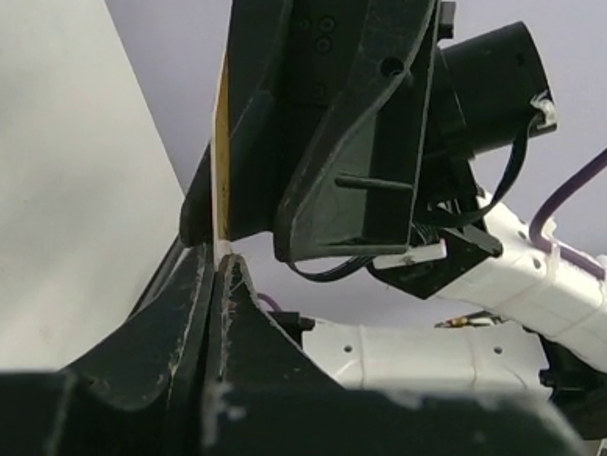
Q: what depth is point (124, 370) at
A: 7.7 centimeters
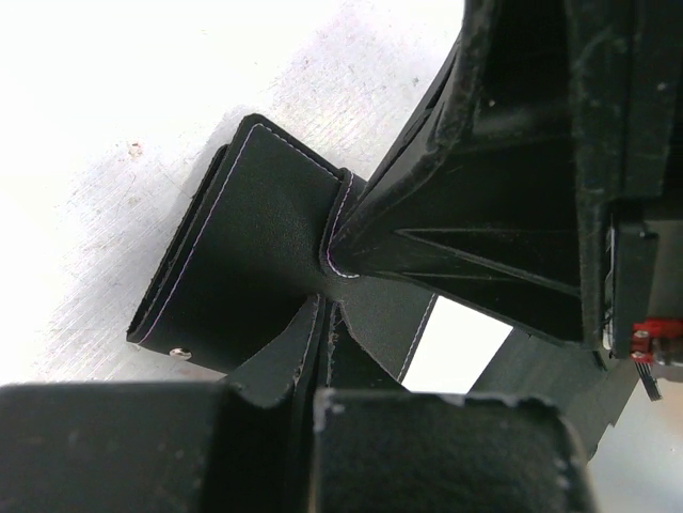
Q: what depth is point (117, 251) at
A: 12.9 centimeters
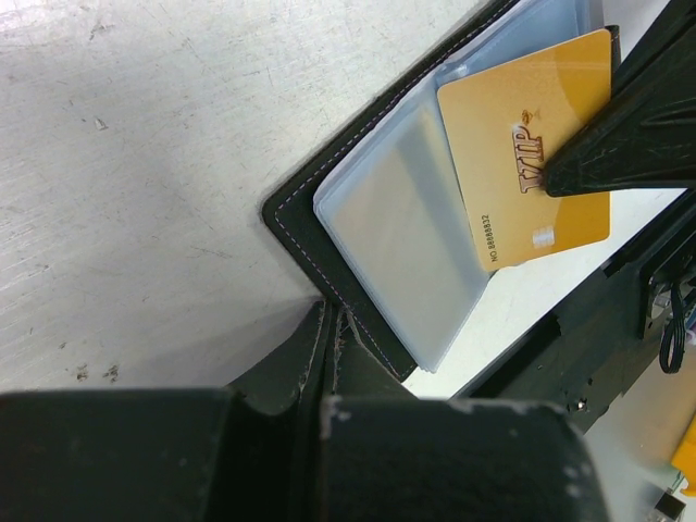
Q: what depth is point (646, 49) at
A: 13.6 centimeters
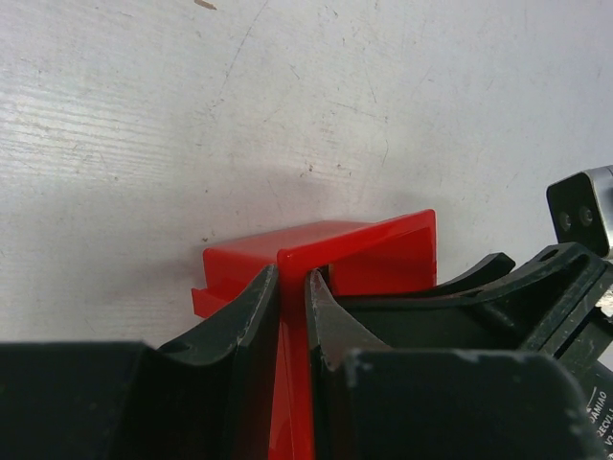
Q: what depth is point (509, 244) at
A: 39.1 centimeters
